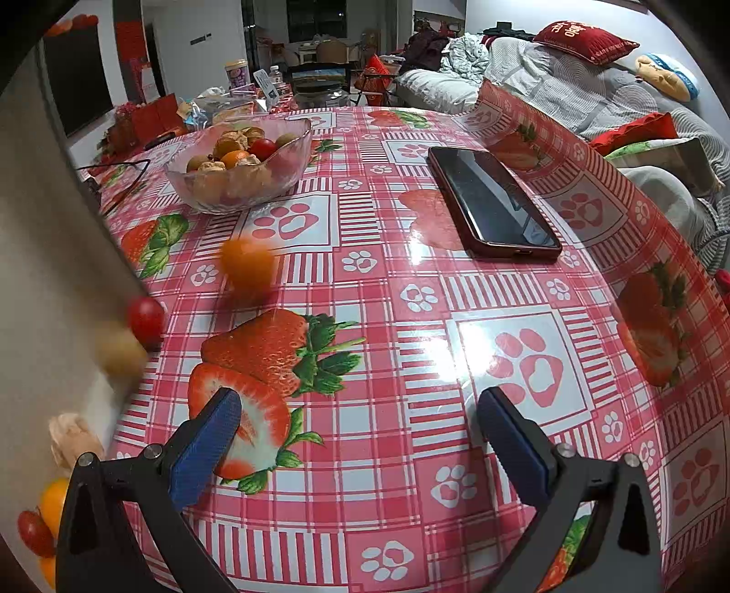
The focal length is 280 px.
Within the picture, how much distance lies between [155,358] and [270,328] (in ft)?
0.229

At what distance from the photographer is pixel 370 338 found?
0.426ft

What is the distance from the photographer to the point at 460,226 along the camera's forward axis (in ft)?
0.589

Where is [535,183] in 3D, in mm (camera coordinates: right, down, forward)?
(177, -127, 217)

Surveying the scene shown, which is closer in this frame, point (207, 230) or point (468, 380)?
point (468, 380)

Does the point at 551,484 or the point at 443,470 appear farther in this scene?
the point at 443,470

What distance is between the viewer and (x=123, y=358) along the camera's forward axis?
0.323ft

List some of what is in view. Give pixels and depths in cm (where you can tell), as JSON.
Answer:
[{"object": "dark phone", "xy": [493, 203], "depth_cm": 18.3}, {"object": "glass bowl", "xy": [237, 182]}, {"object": "orange fruit", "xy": [248, 269], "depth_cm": 12.8}, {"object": "blurred yellowish fruit", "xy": [121, 353], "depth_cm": 9.7}, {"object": "red cherry tomato", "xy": [146, 319], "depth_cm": 11.3}, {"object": "strawberry-print tablecloth", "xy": [388, 365], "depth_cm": 12.2}]

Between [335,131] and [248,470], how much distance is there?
350 millimetres

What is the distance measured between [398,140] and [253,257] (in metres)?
0.247

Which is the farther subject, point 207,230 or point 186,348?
point 207,230

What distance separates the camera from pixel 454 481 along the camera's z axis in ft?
0.300

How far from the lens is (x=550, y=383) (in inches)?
4.43

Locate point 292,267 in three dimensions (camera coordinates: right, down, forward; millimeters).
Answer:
(-38, -25, 157)

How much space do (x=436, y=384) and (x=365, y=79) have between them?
2487mm

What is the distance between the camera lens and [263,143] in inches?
7.46

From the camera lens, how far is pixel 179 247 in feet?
0.570

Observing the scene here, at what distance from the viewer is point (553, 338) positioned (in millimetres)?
127
